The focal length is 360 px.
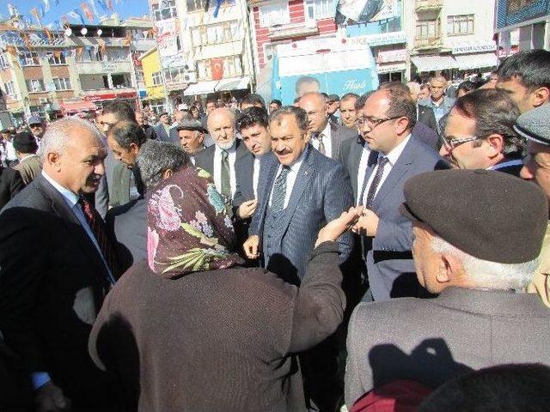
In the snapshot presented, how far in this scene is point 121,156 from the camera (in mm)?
3785

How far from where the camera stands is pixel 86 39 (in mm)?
47438

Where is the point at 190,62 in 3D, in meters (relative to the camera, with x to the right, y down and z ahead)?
(-8.29, -14.10, 35.47)

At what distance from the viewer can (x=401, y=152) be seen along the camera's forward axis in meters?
2.70

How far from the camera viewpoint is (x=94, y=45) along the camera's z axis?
4800 cm

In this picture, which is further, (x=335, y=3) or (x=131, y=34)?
(x=131, y=34)

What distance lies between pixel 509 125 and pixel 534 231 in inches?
56.3

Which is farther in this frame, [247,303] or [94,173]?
[94,173]

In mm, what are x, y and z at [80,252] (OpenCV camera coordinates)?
(-1088, 262, 2023)

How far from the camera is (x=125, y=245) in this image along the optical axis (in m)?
2.37

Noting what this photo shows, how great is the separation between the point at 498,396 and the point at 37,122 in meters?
10.9

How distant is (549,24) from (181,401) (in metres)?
8.81

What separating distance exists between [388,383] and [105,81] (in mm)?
55728

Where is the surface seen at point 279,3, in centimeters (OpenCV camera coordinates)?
(38, -1628, 2900)

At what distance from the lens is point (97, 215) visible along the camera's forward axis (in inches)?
97.1

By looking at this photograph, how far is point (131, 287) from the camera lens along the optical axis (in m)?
1.45

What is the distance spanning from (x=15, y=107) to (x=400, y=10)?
4386cm

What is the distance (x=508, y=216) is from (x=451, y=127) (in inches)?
59.1

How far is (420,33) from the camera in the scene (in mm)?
29688

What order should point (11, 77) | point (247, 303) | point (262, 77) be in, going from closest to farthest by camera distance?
point (247, 303), point (262, 77), point (11, 77)

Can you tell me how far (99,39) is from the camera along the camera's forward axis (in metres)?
48.3

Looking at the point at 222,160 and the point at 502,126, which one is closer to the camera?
the point at 502,126

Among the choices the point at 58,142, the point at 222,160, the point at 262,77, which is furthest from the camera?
the point at 262,77
